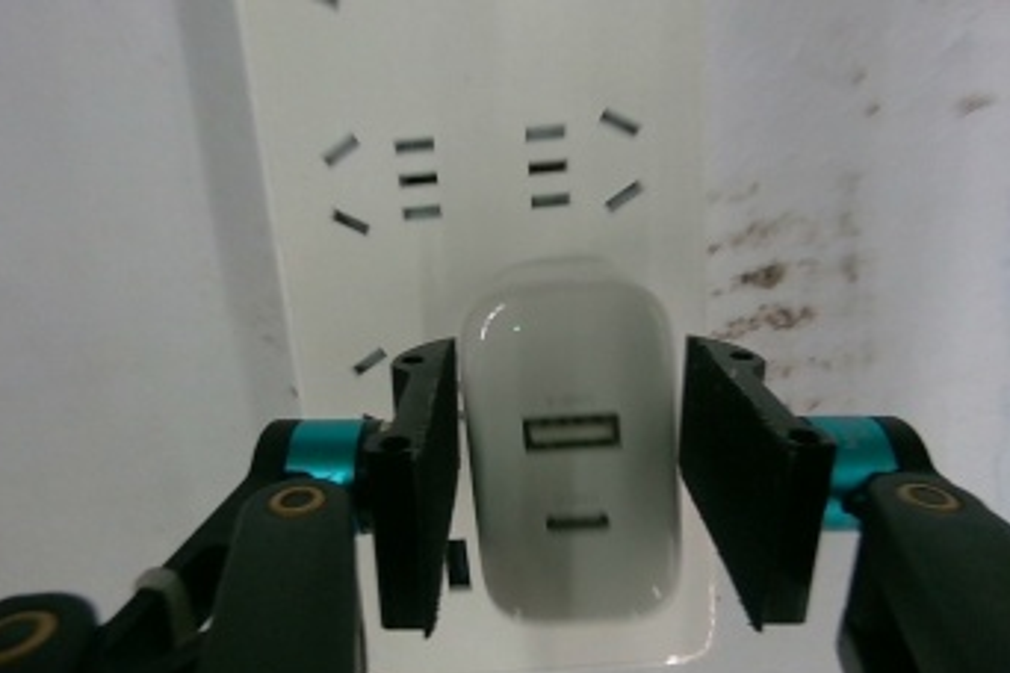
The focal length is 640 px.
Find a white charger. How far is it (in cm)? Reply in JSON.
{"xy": [553, 550], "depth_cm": 12.1}
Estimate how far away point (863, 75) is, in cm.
14.4
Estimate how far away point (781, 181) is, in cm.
15.0
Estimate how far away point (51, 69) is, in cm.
14.4
